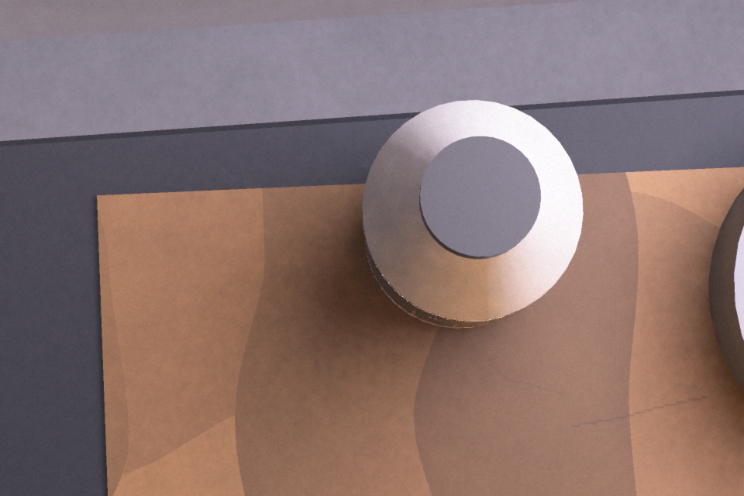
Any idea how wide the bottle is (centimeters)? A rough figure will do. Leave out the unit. 6
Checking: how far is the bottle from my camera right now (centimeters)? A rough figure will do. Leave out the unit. 52
